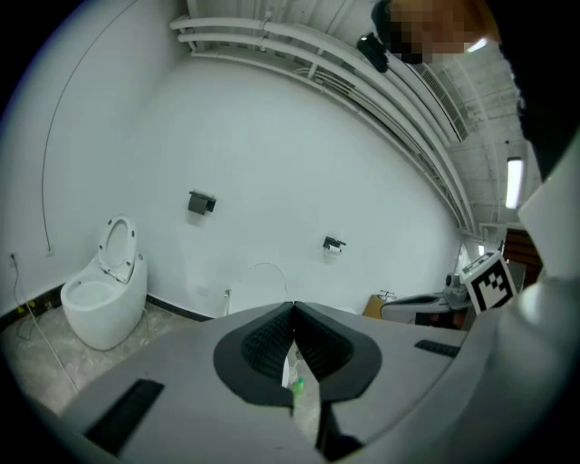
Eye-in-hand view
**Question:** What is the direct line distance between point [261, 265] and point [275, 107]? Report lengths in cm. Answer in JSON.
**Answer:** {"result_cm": 133}

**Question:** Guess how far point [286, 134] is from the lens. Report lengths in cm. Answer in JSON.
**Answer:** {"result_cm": 102}

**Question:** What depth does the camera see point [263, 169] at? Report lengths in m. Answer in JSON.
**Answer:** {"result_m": 1.02}

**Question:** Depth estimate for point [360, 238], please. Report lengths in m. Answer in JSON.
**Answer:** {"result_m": 1.31}

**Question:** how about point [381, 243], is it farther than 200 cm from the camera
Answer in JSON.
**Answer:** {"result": false}

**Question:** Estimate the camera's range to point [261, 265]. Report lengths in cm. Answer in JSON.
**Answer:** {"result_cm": 82}

